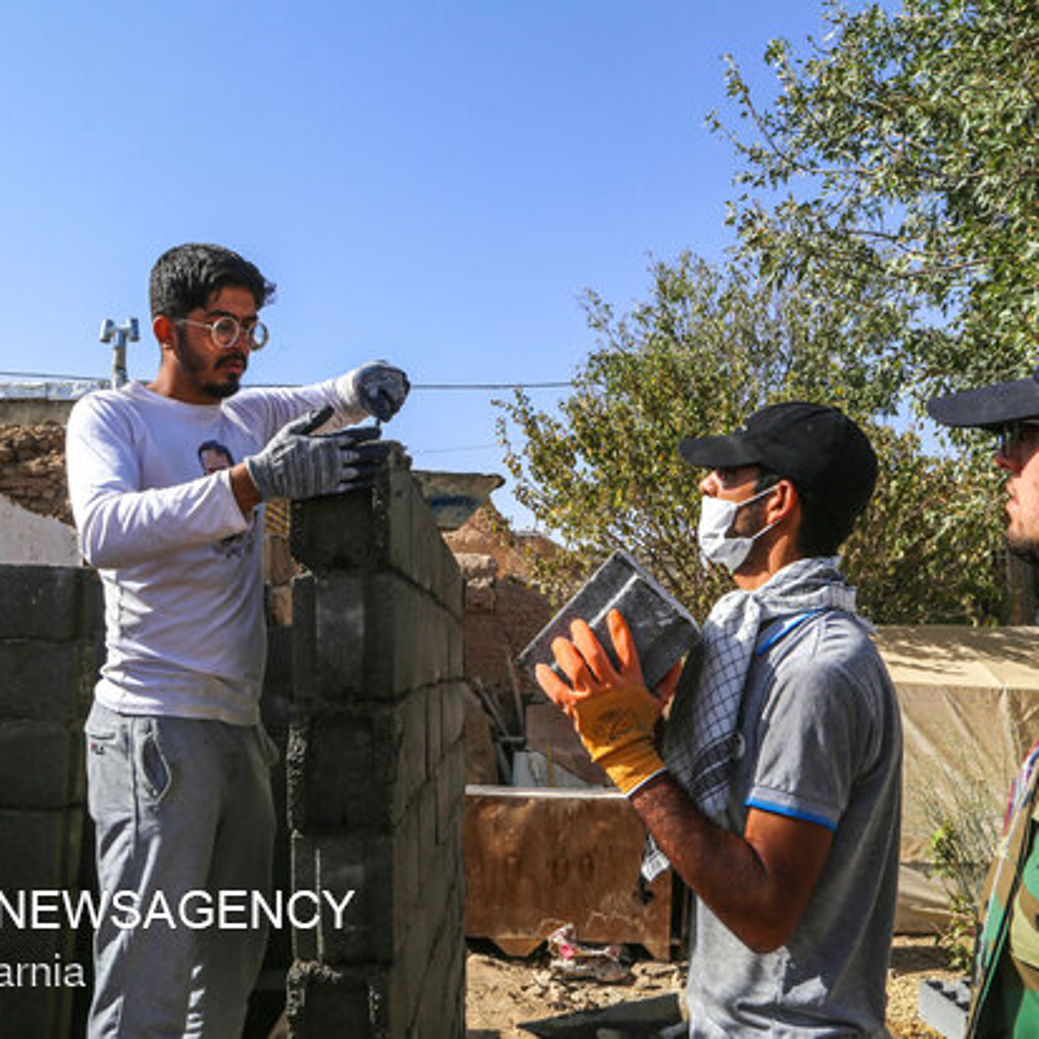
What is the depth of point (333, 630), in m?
2.35
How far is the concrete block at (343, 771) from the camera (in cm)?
233.8
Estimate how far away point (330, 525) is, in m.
2.37
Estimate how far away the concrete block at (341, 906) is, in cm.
231.4
